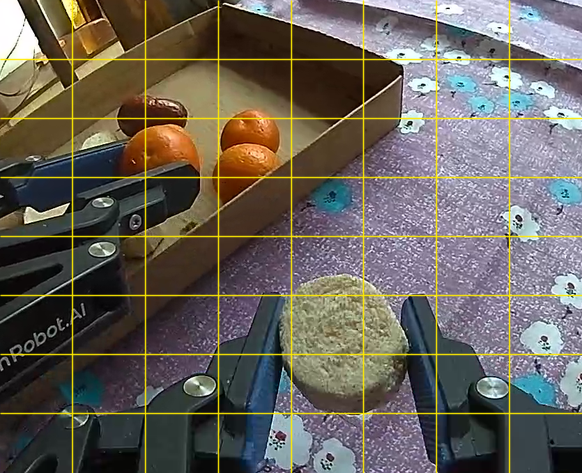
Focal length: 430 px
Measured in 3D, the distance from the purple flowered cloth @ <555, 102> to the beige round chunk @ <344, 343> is 24 centimeters.
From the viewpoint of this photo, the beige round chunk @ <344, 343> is 10 centimeters away.
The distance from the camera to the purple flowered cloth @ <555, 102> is 23 centimeters.
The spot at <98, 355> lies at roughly 20 centimeters from the camera.
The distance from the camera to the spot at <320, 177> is 23 centimeters.
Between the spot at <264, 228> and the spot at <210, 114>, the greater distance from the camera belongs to the spot at <210, 114>.
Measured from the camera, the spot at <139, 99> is 26 centimeters away.
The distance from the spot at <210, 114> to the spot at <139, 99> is 5 centimeters.
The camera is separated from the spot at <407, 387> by 16 centimeters.
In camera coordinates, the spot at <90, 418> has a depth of 7 centimeters.
